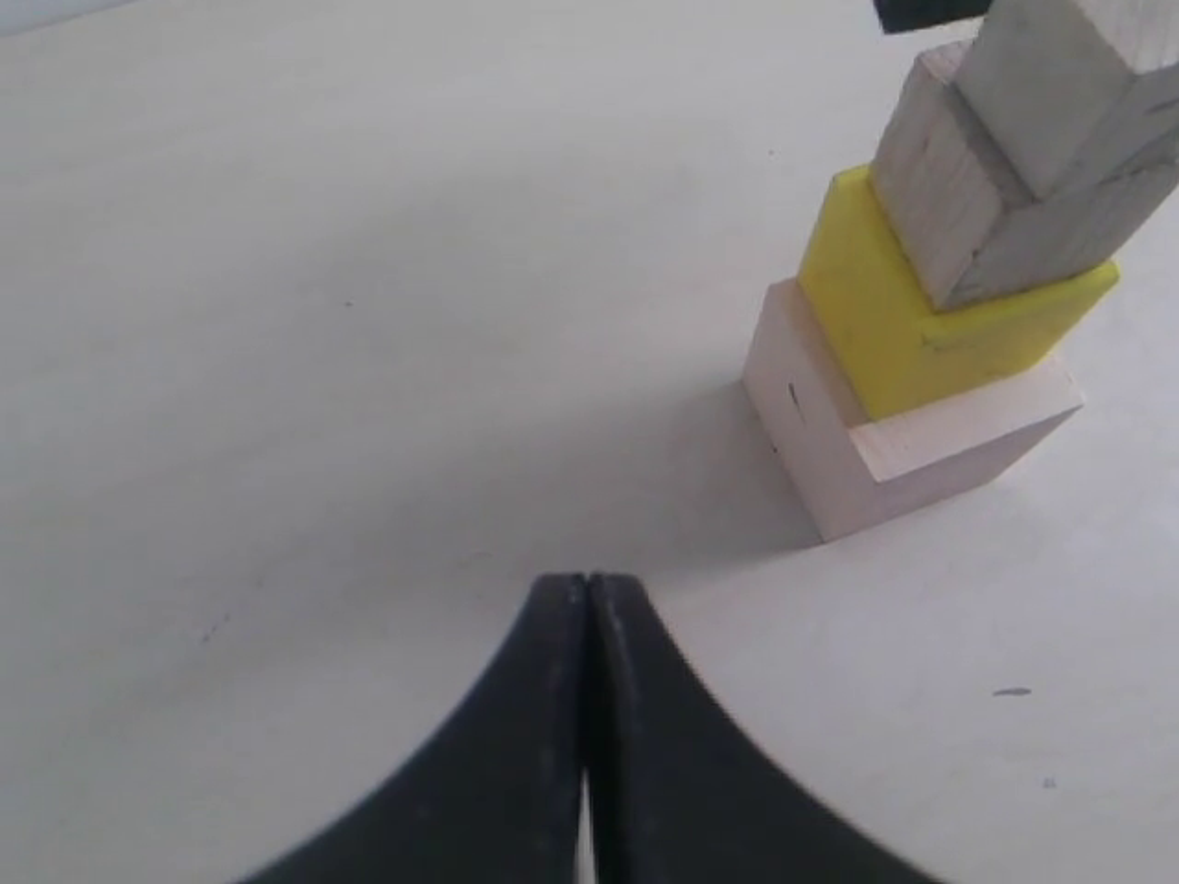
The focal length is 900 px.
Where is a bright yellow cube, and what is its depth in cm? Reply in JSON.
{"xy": [907, 354], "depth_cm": 26.6}
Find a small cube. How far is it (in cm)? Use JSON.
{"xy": [1071, 81], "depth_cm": 19.0}
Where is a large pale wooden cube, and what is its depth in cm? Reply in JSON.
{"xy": [977, 234], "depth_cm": 22.5}
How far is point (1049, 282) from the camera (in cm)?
25.8
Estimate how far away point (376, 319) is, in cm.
41.8
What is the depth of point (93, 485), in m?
0.387
